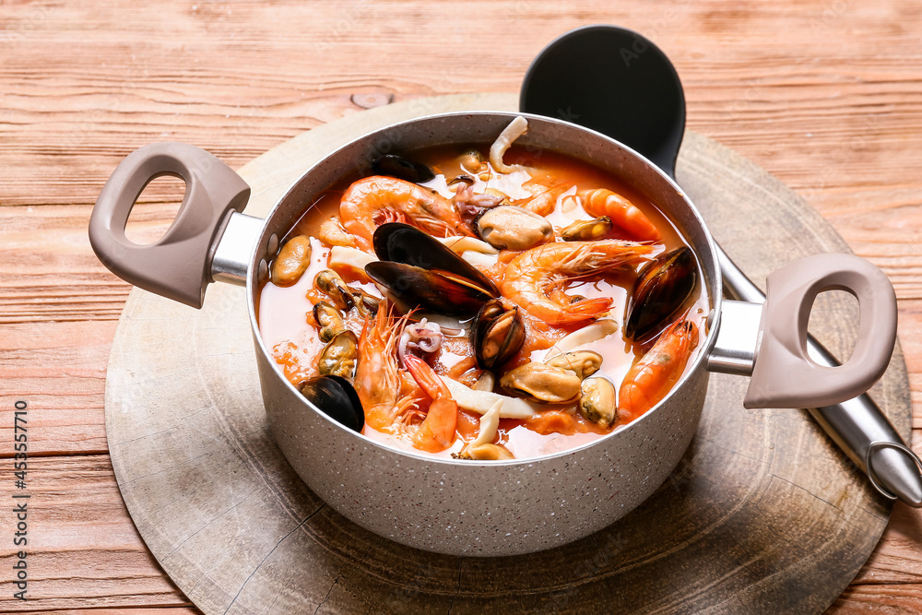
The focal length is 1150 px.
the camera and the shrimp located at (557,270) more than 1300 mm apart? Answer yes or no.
No

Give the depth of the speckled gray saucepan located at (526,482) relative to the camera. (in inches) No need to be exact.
18 in

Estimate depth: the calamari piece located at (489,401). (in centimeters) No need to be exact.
48 cm

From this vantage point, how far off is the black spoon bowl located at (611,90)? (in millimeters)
638 mm

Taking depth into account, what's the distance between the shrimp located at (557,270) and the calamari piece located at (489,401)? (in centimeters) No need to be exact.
8 cm

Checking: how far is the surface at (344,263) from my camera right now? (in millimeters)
523 mm

